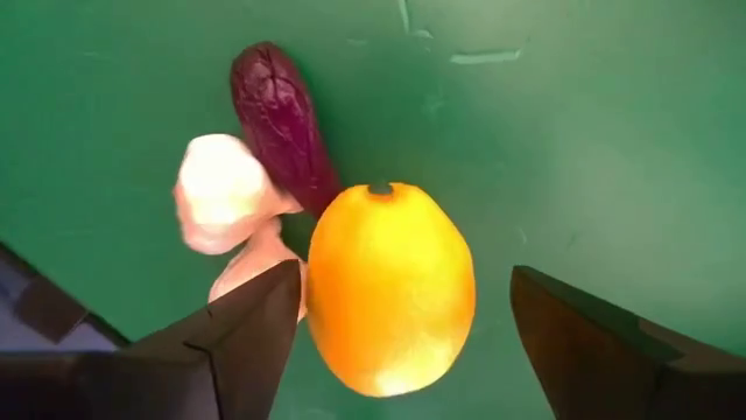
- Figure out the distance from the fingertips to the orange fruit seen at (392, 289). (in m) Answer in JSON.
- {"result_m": 0.030}
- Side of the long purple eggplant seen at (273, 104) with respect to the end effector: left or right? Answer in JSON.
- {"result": "left"}
